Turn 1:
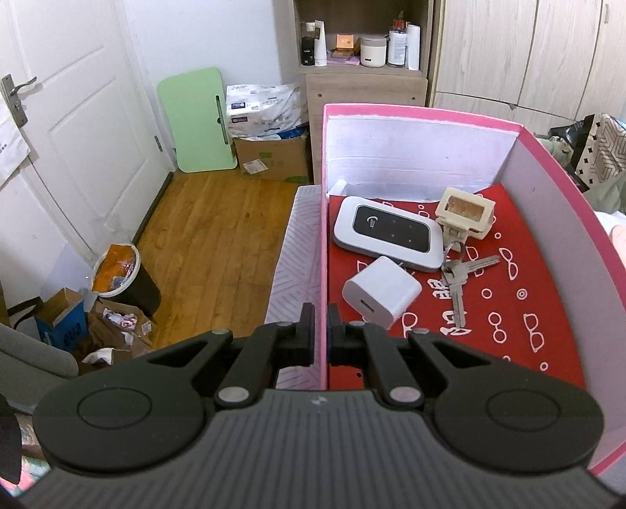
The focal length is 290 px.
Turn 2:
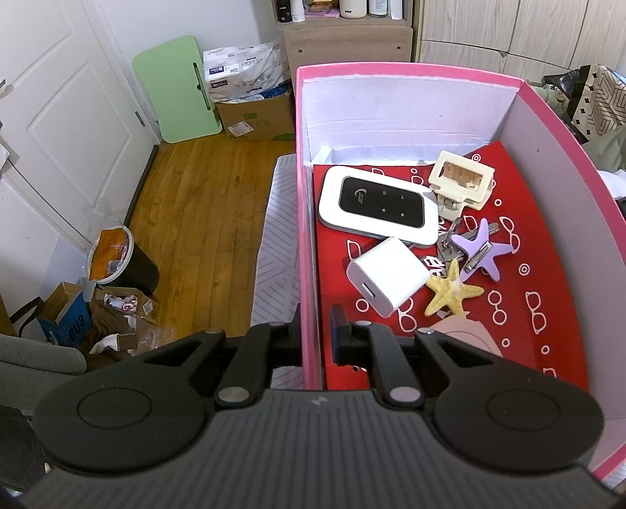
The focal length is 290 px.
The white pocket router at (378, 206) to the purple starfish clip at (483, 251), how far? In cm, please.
9.1
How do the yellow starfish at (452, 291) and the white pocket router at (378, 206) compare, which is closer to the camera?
yellow starfish
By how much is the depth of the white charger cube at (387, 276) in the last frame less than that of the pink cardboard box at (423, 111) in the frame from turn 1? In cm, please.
4.6
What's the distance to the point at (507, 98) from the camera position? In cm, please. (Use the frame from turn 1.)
86.2
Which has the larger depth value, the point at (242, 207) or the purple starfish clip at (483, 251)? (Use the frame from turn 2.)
point at (242, 207)
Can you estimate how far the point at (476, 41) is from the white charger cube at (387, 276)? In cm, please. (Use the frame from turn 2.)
108.3
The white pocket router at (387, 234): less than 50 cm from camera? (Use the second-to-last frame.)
yes
